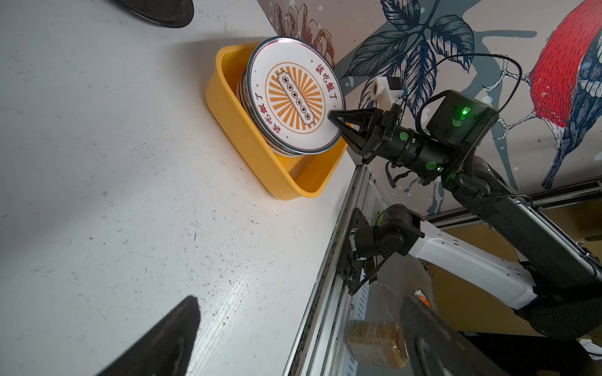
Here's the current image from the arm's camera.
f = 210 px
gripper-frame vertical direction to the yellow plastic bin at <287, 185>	down
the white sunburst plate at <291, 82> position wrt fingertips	left by 0.008 metres, up by 0.070 metres and forward by 0.317 metres
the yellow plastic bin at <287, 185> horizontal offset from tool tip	left by 0.015 metres
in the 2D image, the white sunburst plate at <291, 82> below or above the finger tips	above
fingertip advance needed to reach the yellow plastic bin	0.224 metres
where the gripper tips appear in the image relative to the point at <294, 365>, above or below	above
